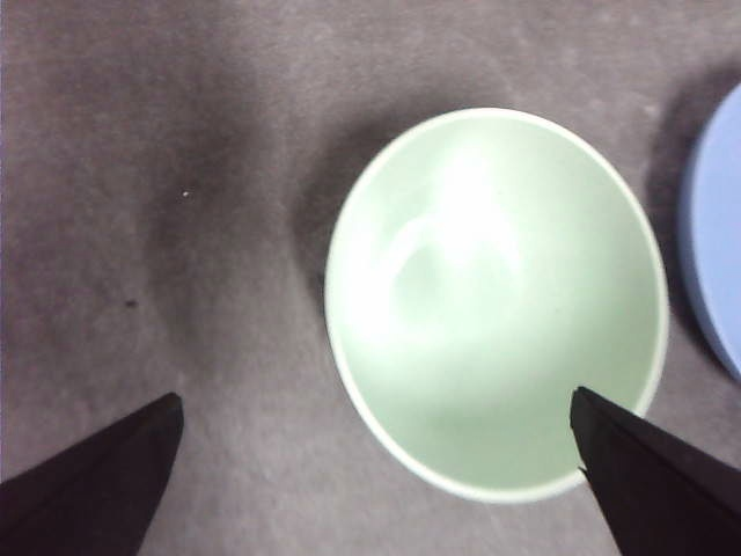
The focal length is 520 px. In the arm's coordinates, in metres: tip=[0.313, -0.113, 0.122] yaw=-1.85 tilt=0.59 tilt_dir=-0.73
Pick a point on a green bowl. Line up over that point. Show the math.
Green bowl: pixel (498, 283)
Spot straight below the gripper: (314, 390)
Gap right in the image ~ 0.081 m
Gap up in the image ~ 0.046 m
Image right, in the arm's axes = (cos(yaw), sin(yaw)) = (cos(-1.85), sin(-1.85)) = (-0.276, -0.961)
Image up, in the arm's axes = (-sin(yaw), cos(yaw)) = (0.961, -0.276)
Move = gap right * image right + gap up * image up = 0.081 * (-0.276, -0.961) + 0.046 * (0.961, -0.276) = (0.022, -0.091) m
Target = tip + move = (0.313, -0.113) + (0.022, -0.091) = (0.335, -0.204) m
Distance to move = sqrt(0.022**2 + (-0.091)**2) = 0.094 m
Lined up before moving (within 0.02 m)? 0.094 >= 0.02, so no
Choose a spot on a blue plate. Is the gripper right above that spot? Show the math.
Blue plate: pixel (711, 194)
Spot straight below the gripper: (314, 390)
Gap right in the image ~ 0.211 m
Gap up in the image ~ 0.099 m
Image right, in the arm's axes = (cos(yaw), sin(yaw)) = (cos(-1.85), sin(-1.85)) = (-0.276, -0.961)
Image up, in the arm's axes = (-sin(yaw), cos(yaw)) = (0.961, -0.276)
Move = gap right * image right + gap up * image up = 0.211 * (-0.276, -0.961) + 0.099 * (0.961, -0.276) = (0.037, -0.230) m
Target = tip + move = (0.313, -0.113) + (0.037, -0.230) = (0.350, -0.343) m
Distance to move = sqrt(0.037**2 + (-0.230)**2) = 0.233 m
Lined up (within 0.02 m)? 0.233 >= 0.02, so no
